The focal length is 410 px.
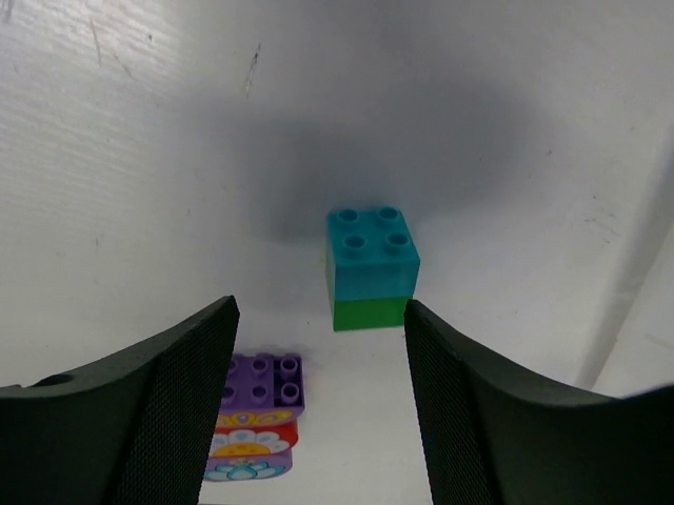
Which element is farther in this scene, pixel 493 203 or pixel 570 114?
pixel 493 203

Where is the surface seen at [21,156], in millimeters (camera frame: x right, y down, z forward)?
(-106, -34, 138)

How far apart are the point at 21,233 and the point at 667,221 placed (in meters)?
0.271

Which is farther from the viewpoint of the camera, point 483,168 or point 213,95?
point 483,168

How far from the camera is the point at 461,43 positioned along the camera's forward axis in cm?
13.0

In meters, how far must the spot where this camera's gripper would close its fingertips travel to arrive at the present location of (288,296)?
0.053

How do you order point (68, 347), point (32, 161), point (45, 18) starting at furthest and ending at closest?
point (68, 347) > point (32, 161) > point (45, 18)

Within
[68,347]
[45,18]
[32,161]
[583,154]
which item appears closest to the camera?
[45,18]

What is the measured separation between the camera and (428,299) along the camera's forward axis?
0.214 meters

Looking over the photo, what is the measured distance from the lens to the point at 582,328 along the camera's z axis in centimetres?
25.0

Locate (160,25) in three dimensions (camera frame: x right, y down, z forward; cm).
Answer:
(-5.0, -6.6, 11.7)

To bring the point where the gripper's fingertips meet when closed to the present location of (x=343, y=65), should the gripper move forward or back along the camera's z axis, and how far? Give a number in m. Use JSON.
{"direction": "back", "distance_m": 0.019}

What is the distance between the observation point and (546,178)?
169 millimetres

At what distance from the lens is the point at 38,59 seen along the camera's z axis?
4.69 inches

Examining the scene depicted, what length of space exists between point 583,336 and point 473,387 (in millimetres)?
226

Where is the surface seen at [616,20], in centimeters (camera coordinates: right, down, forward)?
(9.0, -7.5, 13.0)

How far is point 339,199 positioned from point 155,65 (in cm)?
7.8

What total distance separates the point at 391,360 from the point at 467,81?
0.165 metres

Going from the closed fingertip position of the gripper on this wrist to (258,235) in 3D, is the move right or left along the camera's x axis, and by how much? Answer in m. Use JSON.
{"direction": "left", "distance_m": 0.026}

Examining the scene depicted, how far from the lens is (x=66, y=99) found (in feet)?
0.418

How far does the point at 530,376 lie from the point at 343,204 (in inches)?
4.02

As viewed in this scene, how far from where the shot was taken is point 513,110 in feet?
0.484

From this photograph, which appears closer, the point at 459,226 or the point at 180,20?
the point at 180,20

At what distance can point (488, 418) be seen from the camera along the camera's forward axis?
6.8cm

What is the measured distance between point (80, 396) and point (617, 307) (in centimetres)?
26.4

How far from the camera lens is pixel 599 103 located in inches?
5.87

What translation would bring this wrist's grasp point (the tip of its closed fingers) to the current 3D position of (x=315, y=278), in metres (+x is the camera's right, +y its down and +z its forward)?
(-0.004, -0.007, 0.044)
